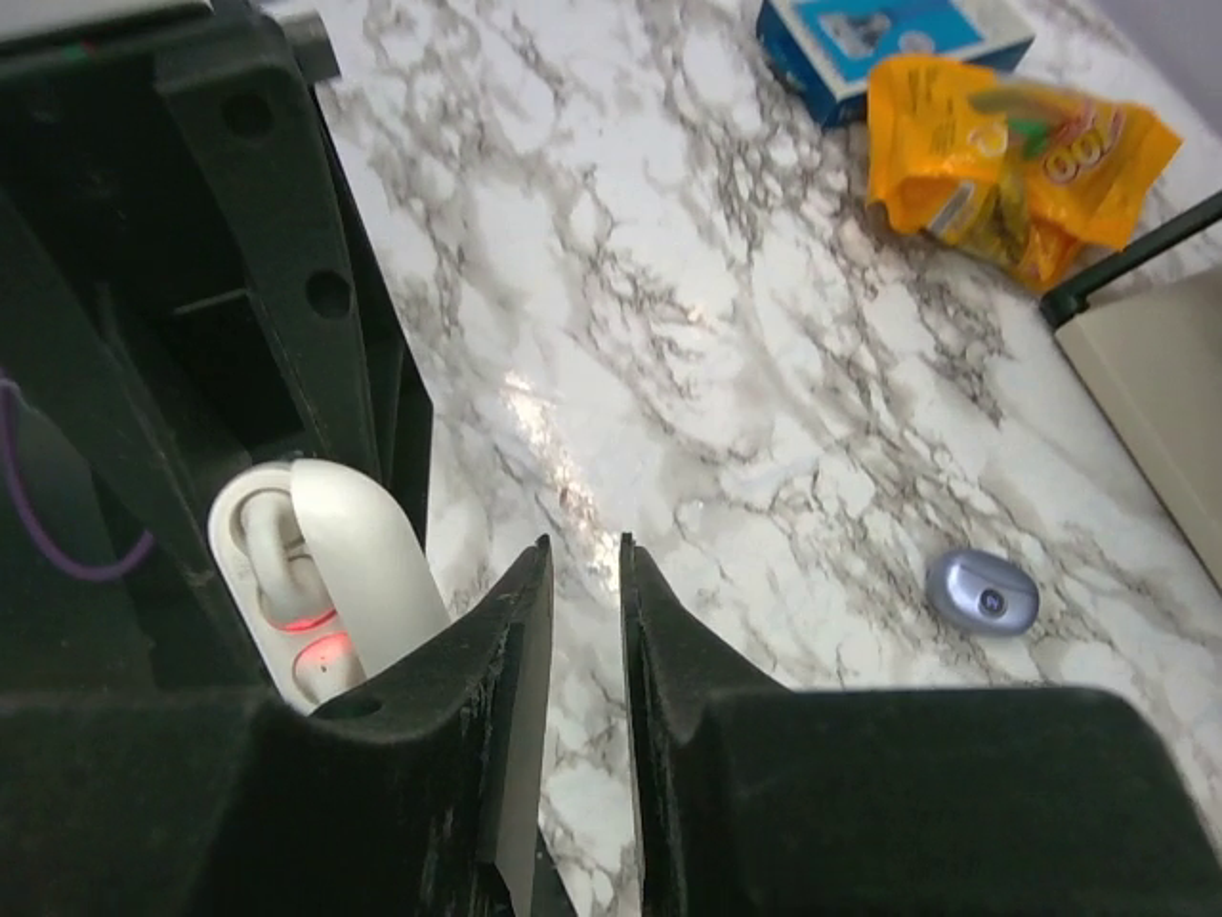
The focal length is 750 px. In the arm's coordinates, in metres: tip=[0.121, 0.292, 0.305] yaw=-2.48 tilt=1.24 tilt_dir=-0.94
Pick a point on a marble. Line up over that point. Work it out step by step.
Marble: at (676, 344)
Where the gripper would land: (562, 684)
Offset right in the picture ≈ 0.072 m
Offset up in the picture ≈ 0.220 m
Picture right, in the arm's axes = (cos(yaw), sin(yaw)) = (cos(-2.48), sin(-2.48)) = (-0.789, -0.614)
Picture up, in the arm's axes = (-sin(yaw), cos(yaw)) = (0.614, -0.789)
Move = offset right × picture right + offset up × picture up = 0.072 × (-0.789, -0.614) + 0.220 × (0.614, -0.789) = (0.078, -0.218) m
New position = tip + move = (0.121, 0.292) + (0.078, -0.218) = (0.199, 0.074) m
Length of the move = √(0.078² + (-0.218)²) = 0.232 m
Lined up before the move (within 0.02 m)? 0.232 ≥ 0.02, so no
